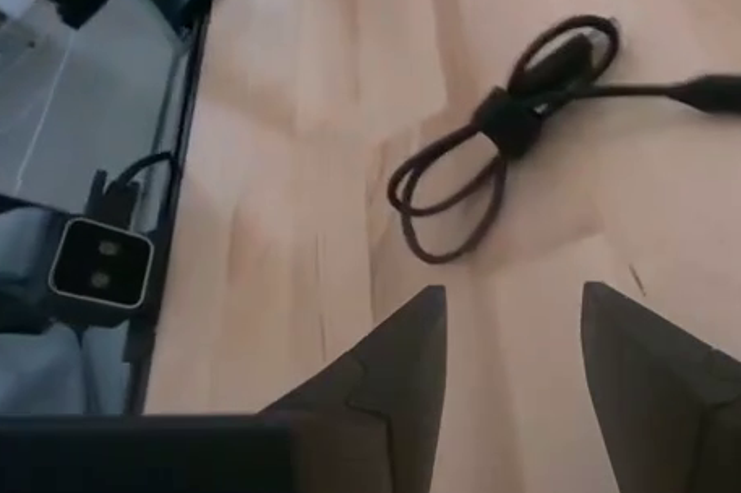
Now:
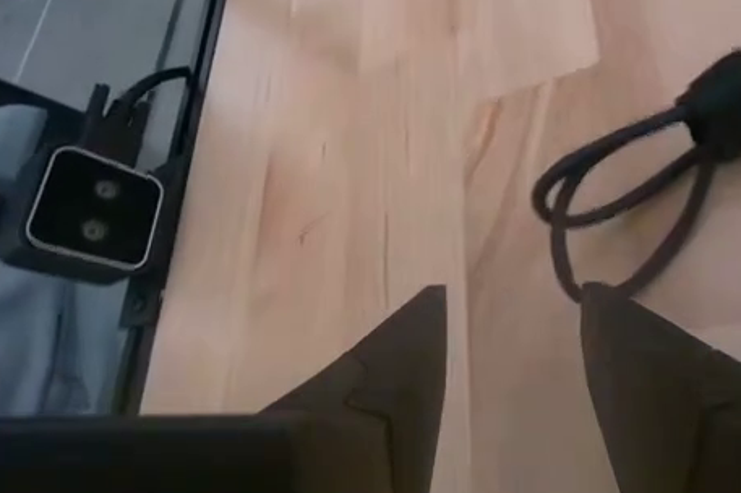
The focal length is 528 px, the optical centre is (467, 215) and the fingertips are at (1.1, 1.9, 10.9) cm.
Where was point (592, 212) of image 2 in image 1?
[439, 204]
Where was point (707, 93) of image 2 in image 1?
[487, 113]
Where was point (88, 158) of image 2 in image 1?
[93, 225]
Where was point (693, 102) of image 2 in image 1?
[475, 120]
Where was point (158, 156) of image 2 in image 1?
[148, 224]
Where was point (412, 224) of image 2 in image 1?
[335, 240]
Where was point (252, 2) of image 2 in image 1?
[218, 91]
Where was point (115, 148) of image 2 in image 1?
[114, 216]
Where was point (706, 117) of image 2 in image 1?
[488, 127]
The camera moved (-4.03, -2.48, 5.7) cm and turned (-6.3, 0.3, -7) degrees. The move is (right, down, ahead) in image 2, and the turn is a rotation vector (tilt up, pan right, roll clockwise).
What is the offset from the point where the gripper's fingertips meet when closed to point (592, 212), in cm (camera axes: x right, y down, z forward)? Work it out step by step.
Match in image 1: (439, 204)
Lens distortion: small
Without the rotation = (439, 204) rotated by (6.3, -0.3, 7) degrees = (441, 142)
Parallax in x = 441 - 592 = -151 px
Pixels from centre = 441 - 467 = -26 px
Depth = (focal length * move right - pixels from centre * move ahead) / parallax = (528 * (-4.03) - (-26) * 5.7) / (-151) = (-2127.84 - (-148.2)) / (-151) = -1979.64 / (-151) = 13.1 cm
Right of the camera = (x - centre x) * depth / focal length = (592 - 467) * 13.1 / 528 = 3.1 cm
Down from the camera = (y - centre y) * depth / focal length = (212 - 215) * 13.1 / 528 = -0.1 cm
From the fingertips = (right, down, depth) - fingertips = (3.1, -0.1, 13.1) - (1.1, 1.9, 10.9) = (2.0, -2.0, 2.2) cm
Between the fingers? no
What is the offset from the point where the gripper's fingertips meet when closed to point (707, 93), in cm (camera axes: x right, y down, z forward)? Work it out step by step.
Match in image 1: (487, 113)
Lens distortion: small
Without the rotation = (487, 113) rotated by (6.3, -0.3, 7) degrees = (501, 55)
Parallax in x = 501 - 707 = -206 px
Pixels from centre = 501 - 467 = 34 px
Depth = (focal length * move right - pixels from centre * move ahead) / parallax = (528 * (-4.03) - 34 * 5.7) / (-206) = (-2127.84 - 193.8) / (-206) = -2321.64 / (-206) = 11.3 cm
Right of the camera = (x - centre x) * depth / focal length = (707 - 467) * 11.3 / 528 = 5.1 cm
Down from the camera = (y - centre y) * depth / focal length = (93 - 215) * 11.3 / 528 = -2.6 cm
From the fingertips = (right, down, depth) - fingertips = (5.1, -2.6, 11.3) - (1.1, 1.9, 10.9) = (4.0, -4.5, 0.4) cm
Between the fingers? no
